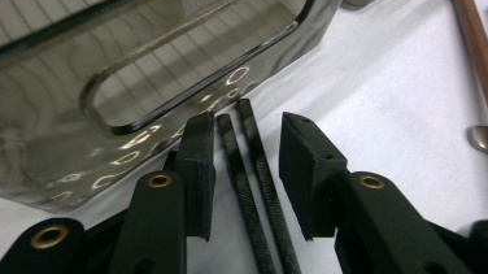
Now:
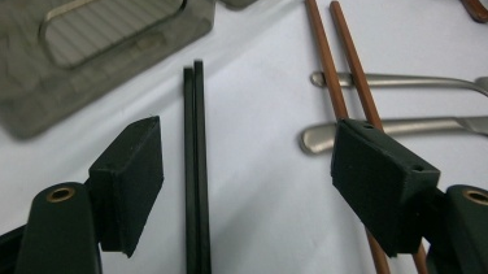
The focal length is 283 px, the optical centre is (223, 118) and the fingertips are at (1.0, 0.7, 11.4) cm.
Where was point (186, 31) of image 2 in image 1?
[290, 50]
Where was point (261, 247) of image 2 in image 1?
out of view
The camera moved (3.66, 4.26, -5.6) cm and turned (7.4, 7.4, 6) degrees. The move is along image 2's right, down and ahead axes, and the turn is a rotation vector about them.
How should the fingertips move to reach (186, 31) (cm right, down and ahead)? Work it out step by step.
Match in image 1: (290, 50)
Lens distortion: small
Corrected for the turn = (290, 50) rotated by (-7.4, -7.4, -6) degrees = (246, 84)
Parallax in x = 246 - 186 = 60 px
Pixels from centre = 246 - 223 = 23 px
Depth = (focal length × move right - pixels from centre × move ahead) / parallax = (283 × 3.66 - 23 × (-5.6)) / 60 = (1035.78 - (-128.8)) / 60 = 1164.58 / 60 = 19.4 cm
Right of the camera = (x - centre x) × depth / focal length = (186 - 223) × 19.4 / 283 = -2.5 cm
Down from the camera = (y - centre y) × depth / focal length = (31 - 118) × 19.4 / 283 = -6.0 cm
From the fingertips = (right, down, depth) - fingertips = (-2.5, -6.0, 19.4) - (1.0, 0.7, 11.4) = (-3.5, -6.7, 8.0) cm
Is that point where the fingertips would close? no
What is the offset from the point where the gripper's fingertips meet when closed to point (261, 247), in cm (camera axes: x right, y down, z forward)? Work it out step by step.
Match in image 1: out of view, so can't triangulate
Depth ≈ 13.3 cm
Right of the camera = (x - centre x) × depth / focal length = (261 - 223) × 13.3 / 283 = 1.8 cm
Down from the camera = (y - centre y) × depth / focal length = (247 - 118) × 13.3 / 283 = 6.1 cm
From the fingertips = (right, down, depth) - fingertips = (1.8, 6.1, 13.3) - (1.0, 0.7, 11.4) = (0.8, 5.4, 1.9) cm
Is that point where the fingertips would close? no
